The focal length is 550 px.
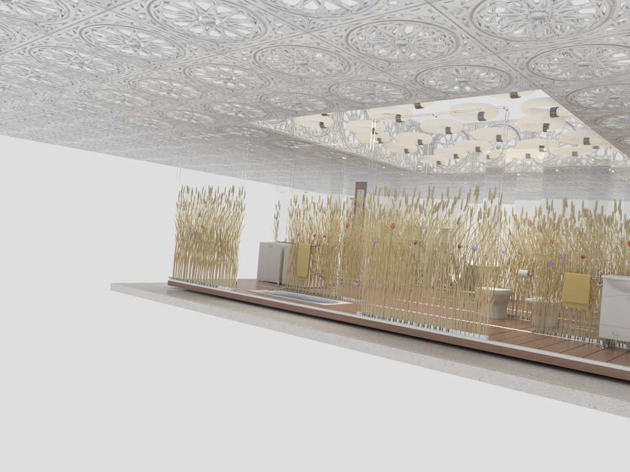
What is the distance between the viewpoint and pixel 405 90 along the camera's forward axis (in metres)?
6.42

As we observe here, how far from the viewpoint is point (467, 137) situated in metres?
6.32

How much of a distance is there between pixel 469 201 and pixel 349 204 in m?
2.95

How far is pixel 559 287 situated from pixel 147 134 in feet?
26.9

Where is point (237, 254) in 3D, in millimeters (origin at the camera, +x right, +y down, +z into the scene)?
(-1258, 296, 8891)

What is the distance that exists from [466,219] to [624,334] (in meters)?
2.11

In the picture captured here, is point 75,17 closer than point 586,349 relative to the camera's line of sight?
Yes

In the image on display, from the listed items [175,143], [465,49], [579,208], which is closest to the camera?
[465,49]

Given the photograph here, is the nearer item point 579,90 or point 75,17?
point 75,17

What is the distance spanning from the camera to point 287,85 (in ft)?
21.7

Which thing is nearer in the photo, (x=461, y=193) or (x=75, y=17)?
(x=75, y=17)

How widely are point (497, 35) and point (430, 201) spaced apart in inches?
93.5

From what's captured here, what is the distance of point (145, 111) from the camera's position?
29.1ft

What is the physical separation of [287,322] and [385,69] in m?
3.43

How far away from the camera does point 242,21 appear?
474 centimetres

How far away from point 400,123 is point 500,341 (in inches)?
115

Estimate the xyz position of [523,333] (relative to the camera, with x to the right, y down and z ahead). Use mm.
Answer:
(2605, 1220, 6825)

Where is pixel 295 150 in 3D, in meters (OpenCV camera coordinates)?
(-0.35, -1.55, 9.83)

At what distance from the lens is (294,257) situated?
9.69m

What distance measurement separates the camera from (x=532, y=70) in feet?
17.6

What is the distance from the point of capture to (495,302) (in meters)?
8.10

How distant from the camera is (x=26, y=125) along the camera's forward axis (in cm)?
1127

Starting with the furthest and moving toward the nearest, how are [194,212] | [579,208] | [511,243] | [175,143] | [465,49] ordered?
[175,143] > [194,212] > [511,243] > [579,208] > [465,49]
